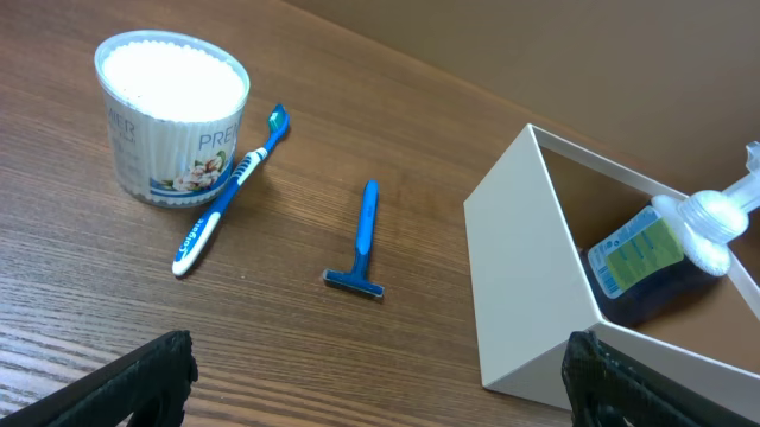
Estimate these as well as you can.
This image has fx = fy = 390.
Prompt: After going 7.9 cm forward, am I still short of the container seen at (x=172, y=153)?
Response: Yes

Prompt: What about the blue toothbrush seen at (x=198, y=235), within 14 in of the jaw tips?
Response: Yes

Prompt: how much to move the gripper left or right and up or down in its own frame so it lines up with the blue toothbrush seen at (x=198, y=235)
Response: Left: 11.3 cm, then down: 4.6 cm

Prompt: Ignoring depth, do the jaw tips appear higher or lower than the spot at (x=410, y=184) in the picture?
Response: Lower

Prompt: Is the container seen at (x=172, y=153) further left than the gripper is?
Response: Yes

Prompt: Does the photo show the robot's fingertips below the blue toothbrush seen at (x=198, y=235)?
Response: Yes

